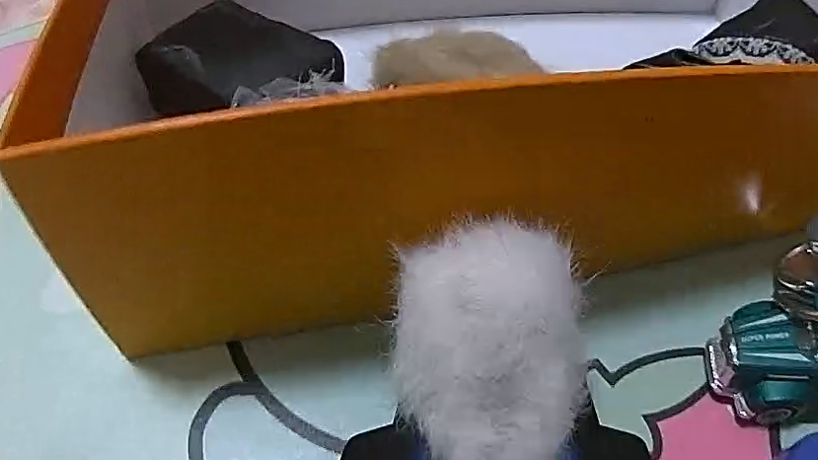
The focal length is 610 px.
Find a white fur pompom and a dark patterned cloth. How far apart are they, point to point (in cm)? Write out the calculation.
White fur pompom: at (486, 359), depth ≈ 10.2 cm
Dark patterned cloth: at (759, 34), depth ≈ 16.8 cm
Gap across the image ≈ 11.8 cm
Depth gap = 16.8 - 10.2 = 6.6 cm
Straight-line distance = √(gap across the image² + depth gap²) = √(11.8² + 6.6²) = 13.5 cm
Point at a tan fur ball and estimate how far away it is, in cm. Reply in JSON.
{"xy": [452, 58], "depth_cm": 15.7}
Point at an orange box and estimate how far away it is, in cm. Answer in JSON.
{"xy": [393, 201], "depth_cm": 10.8}
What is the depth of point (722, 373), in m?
0.13
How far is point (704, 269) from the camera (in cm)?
16.0
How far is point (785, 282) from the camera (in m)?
0.14
